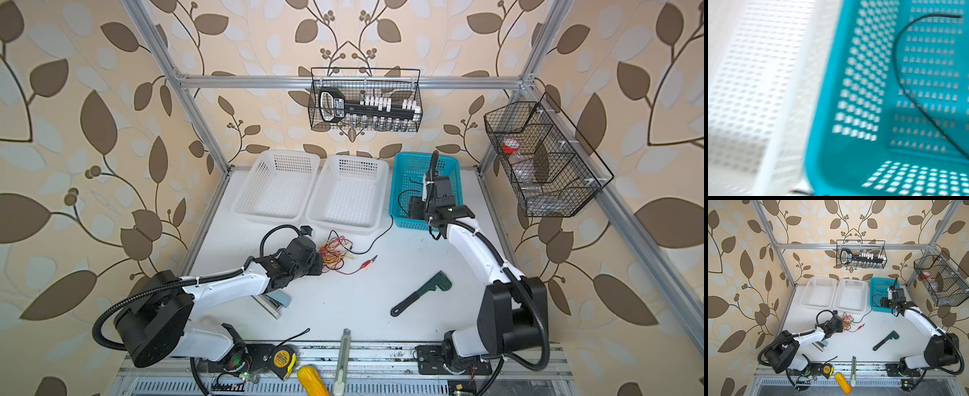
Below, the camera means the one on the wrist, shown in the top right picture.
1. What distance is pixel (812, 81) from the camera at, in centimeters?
Maybe 24.9 centimeters.
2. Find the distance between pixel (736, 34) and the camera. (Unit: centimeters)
Looks like 41.8 centimeters.
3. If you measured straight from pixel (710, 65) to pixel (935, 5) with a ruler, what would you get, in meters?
Around 0.358 meters, point to point.
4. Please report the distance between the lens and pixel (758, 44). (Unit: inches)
Somewhere near 15.5 inches.
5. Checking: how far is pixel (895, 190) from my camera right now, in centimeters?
Close to 17.1 centimeters.
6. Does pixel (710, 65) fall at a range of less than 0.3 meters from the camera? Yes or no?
no
